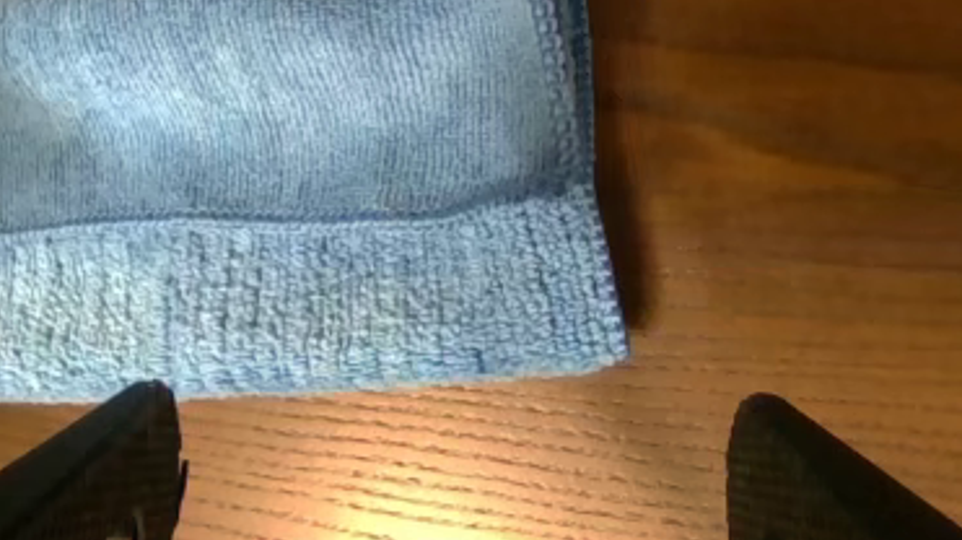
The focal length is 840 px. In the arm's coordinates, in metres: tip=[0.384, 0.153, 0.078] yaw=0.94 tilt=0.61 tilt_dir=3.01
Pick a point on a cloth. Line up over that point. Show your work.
Cloth: at (195, 164)
Spot straight below the gripper: (569, 369)
Gap right in the picture ≈ -0.083 m
Gap up in the picture ≈ 0.041 m
Picture right, in the arm's axes = (cos(yaw), sin(yaw)) = (cos(0.94), sin(0.94)) = (0.590, 0.808)
Picture up, in the arm's axes = (-sin(yaw), cos(yaw)) = (-0.808, 0.590)
Move = gap right × picture right + gap up × picture up = -0.083 × (0.590, 0.808) + 0.041 × (-0.808, 0.590) = (-0.082, -0.043) m
Target = tip + move = (0.384, 0.153) + (-0.082, -0.043) = (0.302, 0.110) m
Distance to move = √((-0.082)² + (-0.043)²) = 0.093 m
Lined up before the move (within 0.02 m)? 0.093 ≥ 0.02, so no
